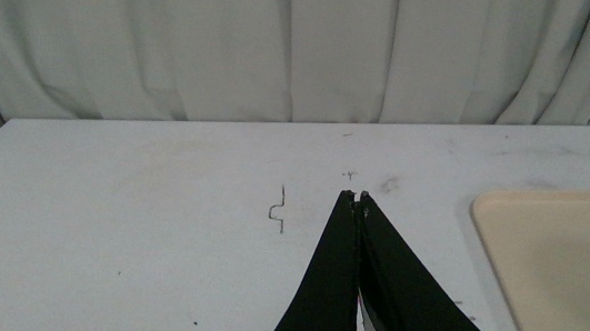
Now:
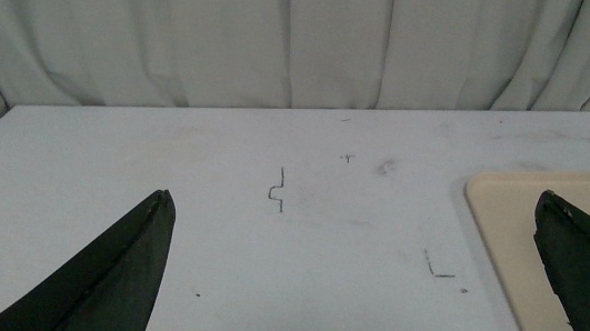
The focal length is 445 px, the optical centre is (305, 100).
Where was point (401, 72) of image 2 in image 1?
[405, 86]
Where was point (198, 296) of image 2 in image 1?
[195, 324]
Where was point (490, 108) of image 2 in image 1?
[495, 122]
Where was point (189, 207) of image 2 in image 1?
[187, 227]
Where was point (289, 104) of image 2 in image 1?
[290, 118]
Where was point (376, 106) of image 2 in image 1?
[379, 120]
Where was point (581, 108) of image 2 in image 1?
[588, 122]
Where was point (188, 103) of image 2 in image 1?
[186, 117]
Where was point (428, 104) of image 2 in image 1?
[432, 118]
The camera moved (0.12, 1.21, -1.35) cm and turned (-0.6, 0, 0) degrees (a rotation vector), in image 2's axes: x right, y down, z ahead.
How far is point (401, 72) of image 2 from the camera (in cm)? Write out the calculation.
In image 1: (405, 86)
Lens distortion: small
Without the rotation = (405, 86) rotated by (0.6, 0, 0) degrees = (405, 81)
Parallax in y = 81 - 72 = 9 px, too small to triangulate
Depth by eye ~ 57.5 cm
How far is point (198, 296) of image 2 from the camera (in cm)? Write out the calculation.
In image 1: (195, 324)
Lens distortion: small
Without the rotation = (195, 324) rotated by (0.6, 0, 0) degrees = (196, 318)
Parallax in y = 318 - 296 = 22 px
Pixels from centre = 318 - 100 = 218 px
Depth = (focal length * move down - pixels from centre * move ahead) / parallax = (445 * 1.21 - 218 * (-1.35)) / 22 = (538.45 - (-294.3)) / 22 = 832.75 / 22 = 37.9 cm
